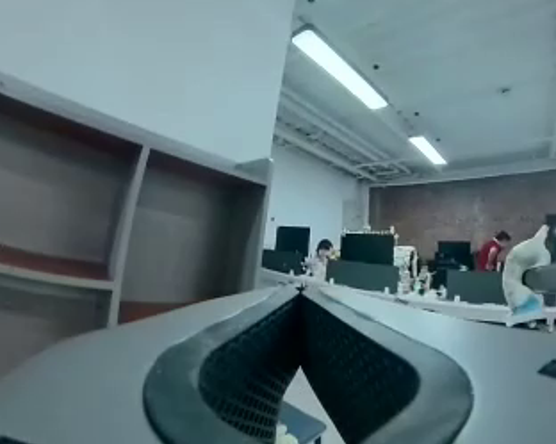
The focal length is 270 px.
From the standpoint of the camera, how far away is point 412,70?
2.191 meters

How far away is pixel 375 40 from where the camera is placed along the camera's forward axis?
6.171ft

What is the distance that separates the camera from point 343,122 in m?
3.441

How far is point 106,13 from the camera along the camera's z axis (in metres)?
0.390

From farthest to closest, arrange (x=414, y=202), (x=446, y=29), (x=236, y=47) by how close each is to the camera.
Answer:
1. (x=414, y=202)
2. (x=446, y=29)
3. (x=236, y=47)

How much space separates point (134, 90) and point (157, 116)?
0.073 metres

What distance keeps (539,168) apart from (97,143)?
555.0 centimetres

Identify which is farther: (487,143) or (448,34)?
(487,143)

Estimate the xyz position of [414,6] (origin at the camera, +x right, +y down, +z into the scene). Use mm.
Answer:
(1026, -1564, 1419)

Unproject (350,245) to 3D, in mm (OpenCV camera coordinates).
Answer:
(744, 257, 2785)

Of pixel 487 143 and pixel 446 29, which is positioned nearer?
pixel 446 29

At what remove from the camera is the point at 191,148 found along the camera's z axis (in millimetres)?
559

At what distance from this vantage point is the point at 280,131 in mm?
3753

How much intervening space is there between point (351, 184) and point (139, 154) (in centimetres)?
517.2

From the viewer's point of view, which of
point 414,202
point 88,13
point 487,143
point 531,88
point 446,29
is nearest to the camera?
point 88,13

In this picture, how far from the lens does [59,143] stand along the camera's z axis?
39.4 centimetres

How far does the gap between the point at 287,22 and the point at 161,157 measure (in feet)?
2.215

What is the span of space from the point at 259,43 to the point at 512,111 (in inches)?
142.13

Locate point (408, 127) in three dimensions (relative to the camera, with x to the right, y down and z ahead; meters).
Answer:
(1.834, -1.256, 3.303)

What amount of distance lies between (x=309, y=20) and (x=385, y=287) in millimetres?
2433

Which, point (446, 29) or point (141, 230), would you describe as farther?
point (446, 29)

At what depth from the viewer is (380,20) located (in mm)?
1641

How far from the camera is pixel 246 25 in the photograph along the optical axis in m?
0.628
